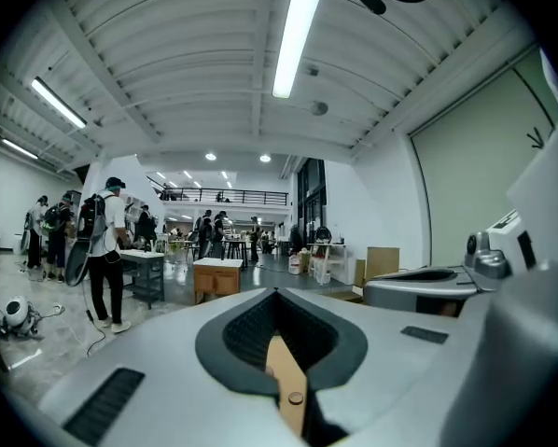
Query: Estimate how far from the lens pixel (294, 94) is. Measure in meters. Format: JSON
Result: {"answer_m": 1.41}
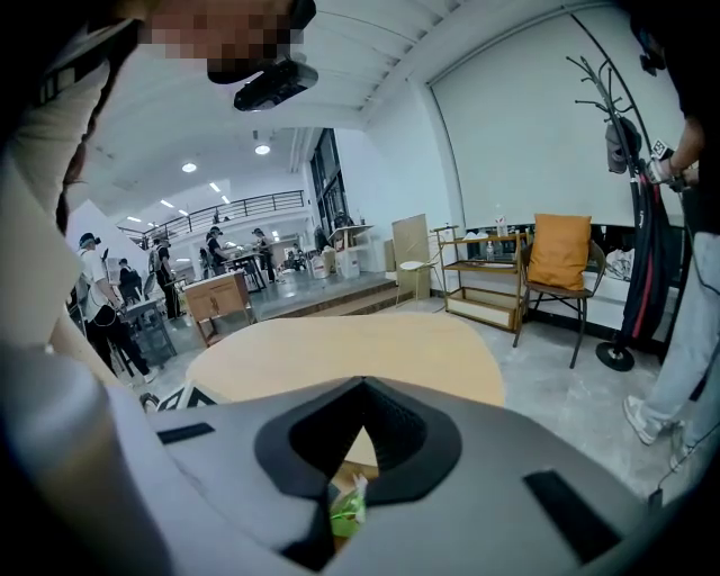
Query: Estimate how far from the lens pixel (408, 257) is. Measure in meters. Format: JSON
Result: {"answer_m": 2.17}
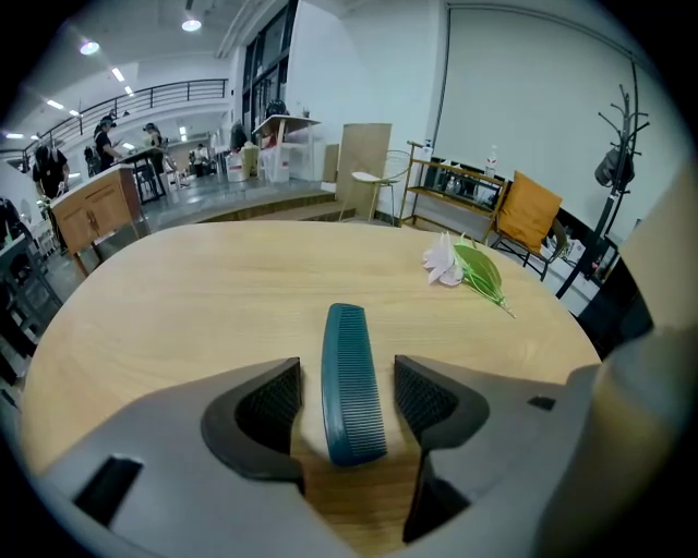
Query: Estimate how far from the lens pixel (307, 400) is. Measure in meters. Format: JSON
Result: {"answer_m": 0.08}
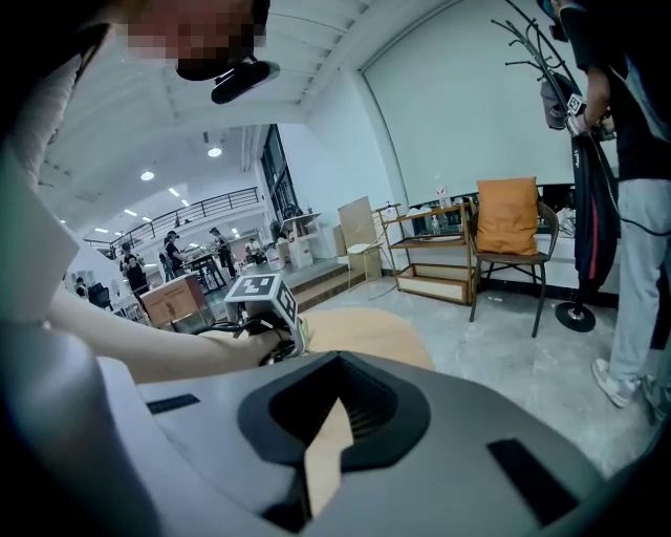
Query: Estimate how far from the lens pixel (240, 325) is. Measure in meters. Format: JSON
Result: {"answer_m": 0.17}
